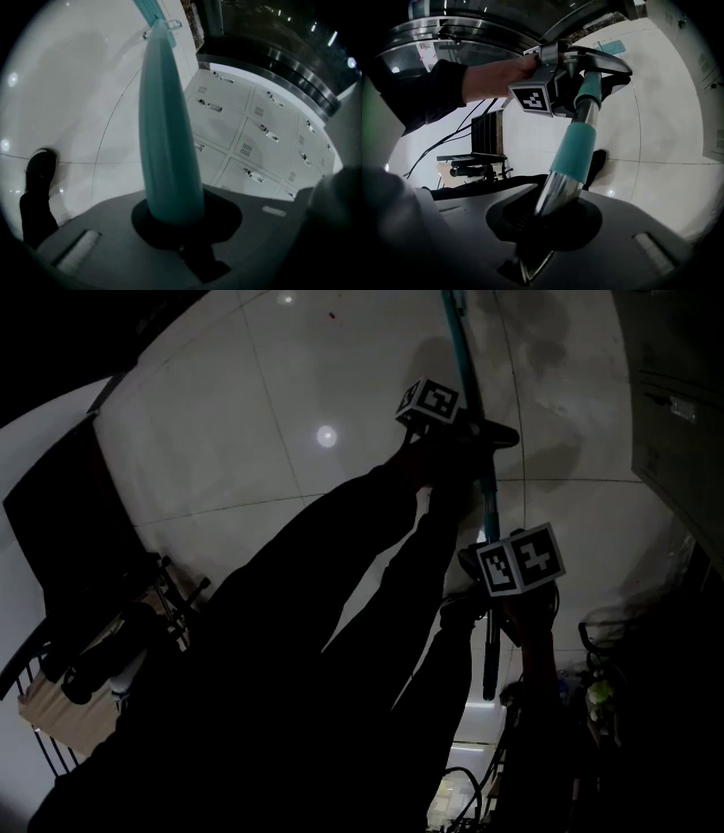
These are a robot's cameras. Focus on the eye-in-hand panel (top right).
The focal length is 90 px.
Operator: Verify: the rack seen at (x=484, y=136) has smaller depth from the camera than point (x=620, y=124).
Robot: nope
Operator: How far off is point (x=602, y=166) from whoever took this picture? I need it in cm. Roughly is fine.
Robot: 43 cm
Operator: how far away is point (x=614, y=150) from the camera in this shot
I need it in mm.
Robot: 390 mm
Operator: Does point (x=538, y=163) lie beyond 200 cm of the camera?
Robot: nope
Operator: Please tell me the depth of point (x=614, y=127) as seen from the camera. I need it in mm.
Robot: 383 mm
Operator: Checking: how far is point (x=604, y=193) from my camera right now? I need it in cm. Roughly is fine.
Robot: 42 cm
